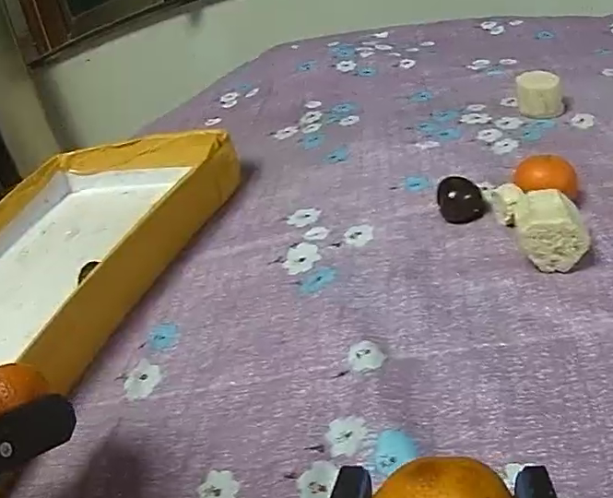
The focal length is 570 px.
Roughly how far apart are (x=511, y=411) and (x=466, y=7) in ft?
4.250

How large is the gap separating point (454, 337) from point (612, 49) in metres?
0.439

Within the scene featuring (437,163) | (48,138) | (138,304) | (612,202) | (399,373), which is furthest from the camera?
(48,138)

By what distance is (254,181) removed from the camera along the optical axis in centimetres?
43.1

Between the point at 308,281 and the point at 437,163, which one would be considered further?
the point at 437,163

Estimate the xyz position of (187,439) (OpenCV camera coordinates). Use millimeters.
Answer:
(-53, 78, 228)

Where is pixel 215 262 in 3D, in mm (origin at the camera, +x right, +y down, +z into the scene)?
(-56, 7, 344)

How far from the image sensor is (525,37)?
591 mm

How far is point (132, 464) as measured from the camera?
22.5 cm

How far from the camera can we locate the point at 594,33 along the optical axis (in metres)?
0.553

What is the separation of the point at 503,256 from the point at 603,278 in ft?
0.167

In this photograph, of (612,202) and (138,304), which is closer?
(612,202)

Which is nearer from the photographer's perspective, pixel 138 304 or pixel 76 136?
pixel 138 304

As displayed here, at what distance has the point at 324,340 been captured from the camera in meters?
0.251

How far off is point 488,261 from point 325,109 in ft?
1.012

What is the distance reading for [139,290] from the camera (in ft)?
1.093

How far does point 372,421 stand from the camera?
203mm

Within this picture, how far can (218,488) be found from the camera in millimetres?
201

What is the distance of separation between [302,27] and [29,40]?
1170mm

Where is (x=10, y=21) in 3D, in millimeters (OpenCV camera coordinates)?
(-1113, -849, 1753)

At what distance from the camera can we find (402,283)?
268 millimetres

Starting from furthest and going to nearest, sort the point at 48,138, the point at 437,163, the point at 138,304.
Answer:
1. the point at 48,138
2. the point at 437,163
3. the point at 138,304

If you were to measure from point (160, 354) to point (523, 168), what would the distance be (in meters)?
0.212
